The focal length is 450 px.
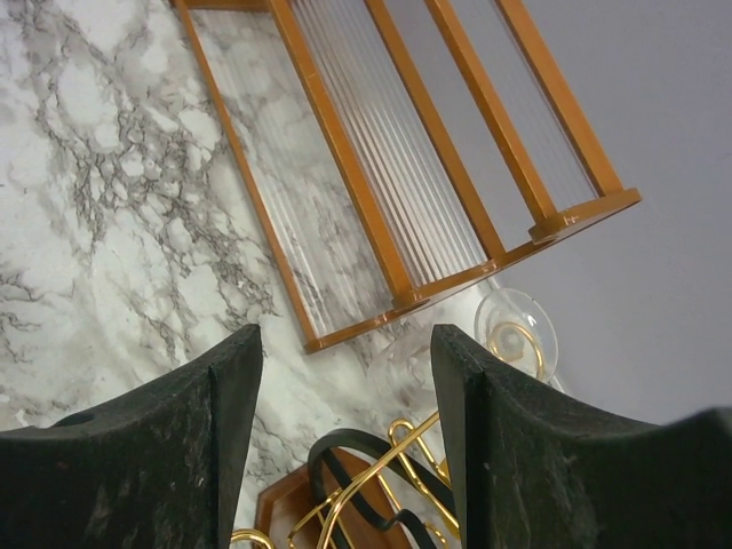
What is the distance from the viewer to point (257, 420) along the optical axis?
457 mm

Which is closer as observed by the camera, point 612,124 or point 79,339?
point 79,339

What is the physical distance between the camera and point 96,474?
0.056m

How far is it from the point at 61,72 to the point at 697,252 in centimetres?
70.7

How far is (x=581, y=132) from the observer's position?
353 mm

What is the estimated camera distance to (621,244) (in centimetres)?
51.7

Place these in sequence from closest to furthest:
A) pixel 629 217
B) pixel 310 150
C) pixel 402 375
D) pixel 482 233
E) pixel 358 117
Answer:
pixel 402 375, pixel 482 233, pixel 629 217, pixel 310 150, pixel 358 117

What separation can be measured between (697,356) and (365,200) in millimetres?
417

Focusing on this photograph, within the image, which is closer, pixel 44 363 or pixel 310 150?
pixel 44 363

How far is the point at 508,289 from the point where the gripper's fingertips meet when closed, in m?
0.192

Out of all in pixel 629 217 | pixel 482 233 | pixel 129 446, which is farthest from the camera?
pixel 629 217

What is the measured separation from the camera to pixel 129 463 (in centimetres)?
6.3

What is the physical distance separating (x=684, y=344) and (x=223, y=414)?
0.566m

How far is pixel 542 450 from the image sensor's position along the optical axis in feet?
0.199

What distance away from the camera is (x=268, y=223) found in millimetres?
507

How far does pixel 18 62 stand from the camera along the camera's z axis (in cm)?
47.1

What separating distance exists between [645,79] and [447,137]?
197 millimetres

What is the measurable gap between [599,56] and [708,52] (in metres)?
0.094

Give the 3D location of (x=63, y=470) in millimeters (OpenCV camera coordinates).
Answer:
(-34, 22, 50)

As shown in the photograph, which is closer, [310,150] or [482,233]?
[482,233]

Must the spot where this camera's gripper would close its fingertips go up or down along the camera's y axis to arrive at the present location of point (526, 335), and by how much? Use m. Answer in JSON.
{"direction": "down", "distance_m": 0.022}

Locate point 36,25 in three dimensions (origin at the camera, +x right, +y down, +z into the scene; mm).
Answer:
(-367, -277, 492)

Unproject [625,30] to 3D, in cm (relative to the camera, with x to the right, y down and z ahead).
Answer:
(25.0, -24.0, 43.3)

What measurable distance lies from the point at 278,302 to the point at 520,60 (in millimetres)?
338

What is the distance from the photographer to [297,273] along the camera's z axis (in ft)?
1.742

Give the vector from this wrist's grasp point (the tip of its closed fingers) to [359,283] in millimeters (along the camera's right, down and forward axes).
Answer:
(-4, -10, 414)

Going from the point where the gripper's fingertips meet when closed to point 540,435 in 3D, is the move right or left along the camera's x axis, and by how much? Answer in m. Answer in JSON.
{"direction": "right", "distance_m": 0.031}
